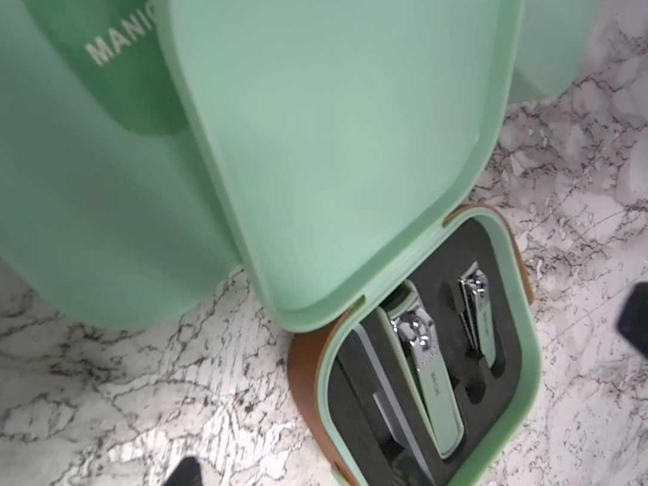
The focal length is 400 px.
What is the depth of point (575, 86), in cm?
20.6
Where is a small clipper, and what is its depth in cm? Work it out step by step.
Location: (474, 281)
Opposite edges: (471, 266), (482, 357)
Apparent span = √((482 − 471)² + (357 − 266)²) = 92 px
True span ≈ 3.9 cm
Depth = focal length × true span ÷ apparent span = 400 × 3.9 ÷ 92 = 17.0 cm
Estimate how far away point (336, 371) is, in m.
0.134
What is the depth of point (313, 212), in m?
0.101
